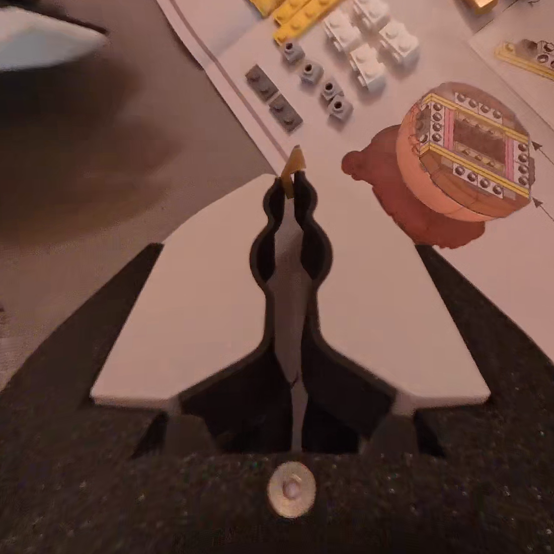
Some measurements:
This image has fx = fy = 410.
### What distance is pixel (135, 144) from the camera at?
8.1 in

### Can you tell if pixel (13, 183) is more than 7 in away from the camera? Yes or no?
yes

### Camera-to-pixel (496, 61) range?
5.7 in

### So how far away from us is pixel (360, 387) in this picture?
2.7 in

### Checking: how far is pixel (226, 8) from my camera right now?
7.0 in

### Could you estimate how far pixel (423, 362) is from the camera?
2.8 in

